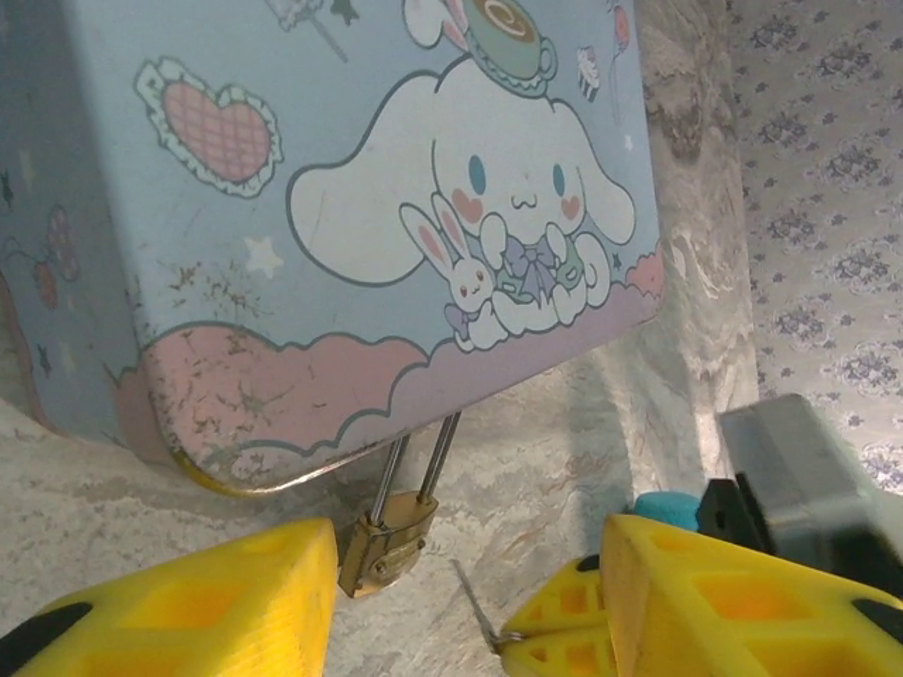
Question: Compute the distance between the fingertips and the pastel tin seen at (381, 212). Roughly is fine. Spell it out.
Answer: Six centimetres.

